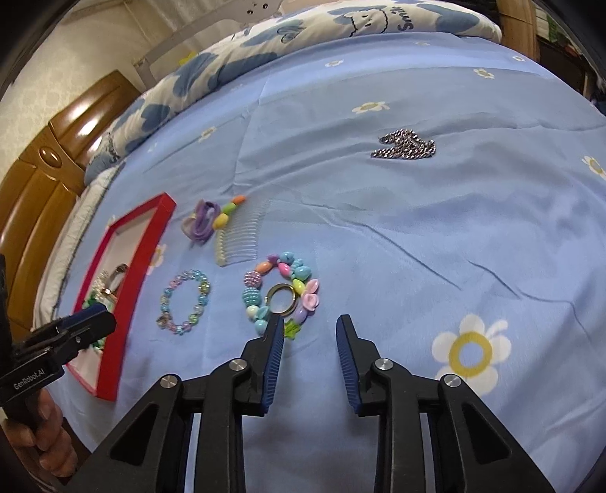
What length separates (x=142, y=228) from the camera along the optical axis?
0.308 meters

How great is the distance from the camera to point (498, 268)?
0.368 feet

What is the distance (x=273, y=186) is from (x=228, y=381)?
20.0 centimetres

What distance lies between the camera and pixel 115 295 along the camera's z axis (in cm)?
22.9

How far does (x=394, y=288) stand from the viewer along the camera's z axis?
13.6 cm

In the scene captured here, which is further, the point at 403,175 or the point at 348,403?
the point at 403,175

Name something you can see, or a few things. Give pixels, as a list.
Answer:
- silver chain (405,145)
- chunky bead bracelet (282,294)
- pastel bracelet (184,301)

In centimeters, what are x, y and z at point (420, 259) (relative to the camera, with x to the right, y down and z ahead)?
(7.3, -0.1, 13.9)

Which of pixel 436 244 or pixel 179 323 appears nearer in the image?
pixel 436 244

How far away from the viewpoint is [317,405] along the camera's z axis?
11.3cm

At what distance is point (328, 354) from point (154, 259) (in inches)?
9.62

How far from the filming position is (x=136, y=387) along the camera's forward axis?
6.19 inches

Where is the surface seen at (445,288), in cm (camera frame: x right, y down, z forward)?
(8.3, 1.7, 12.2)

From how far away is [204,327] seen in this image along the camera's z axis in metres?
0.169

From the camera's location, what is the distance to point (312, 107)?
0.985ft

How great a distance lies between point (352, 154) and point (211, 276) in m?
0.181

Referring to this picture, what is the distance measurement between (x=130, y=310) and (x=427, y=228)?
1.001 ft

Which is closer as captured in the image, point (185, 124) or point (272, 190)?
point (272, 190)
